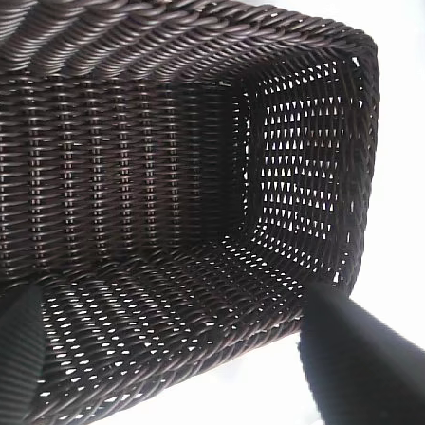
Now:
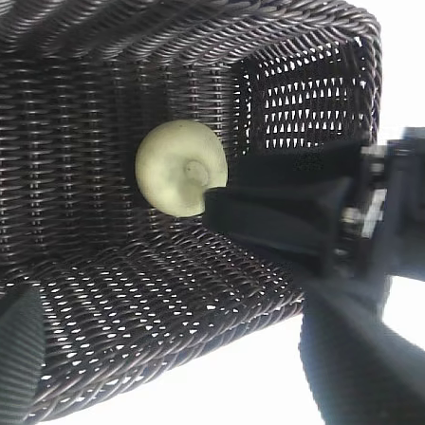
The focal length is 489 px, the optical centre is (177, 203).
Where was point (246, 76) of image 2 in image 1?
[245, 94]
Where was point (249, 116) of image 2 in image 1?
[248, 133]
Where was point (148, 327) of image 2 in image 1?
[147, 344]
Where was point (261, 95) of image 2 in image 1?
[260, 112]
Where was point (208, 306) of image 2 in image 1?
[207, 323]
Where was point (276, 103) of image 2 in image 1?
[275, 121]
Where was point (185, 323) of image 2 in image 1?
[184, 340]
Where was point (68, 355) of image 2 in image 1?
[67, 371]
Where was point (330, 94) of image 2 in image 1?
[328, 113]
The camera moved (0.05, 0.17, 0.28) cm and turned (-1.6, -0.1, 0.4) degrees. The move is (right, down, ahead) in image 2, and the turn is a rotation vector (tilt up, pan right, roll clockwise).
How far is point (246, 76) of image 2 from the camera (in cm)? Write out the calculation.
In image 1: (245, 94)
Lens distortion: small
Without the rotation = (245, 94) rotated by (1.6, 0.1, -0.4) degrees = (246, 79)
Parallax in y = 79 - 76 = 3 px, too small to triangulate
Depth ≈ 37.7 cm
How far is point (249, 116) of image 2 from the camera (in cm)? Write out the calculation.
In image 1: (248, 133)
Lens distortion: small
Without the rotation = (248, 133) rotated by (1.6, 0.1, -0.4) degrees = (249, 118)
Parallax in y = 118 - 116 = 2 px, too small to triangulate
Depth ≈ 38.6 cm
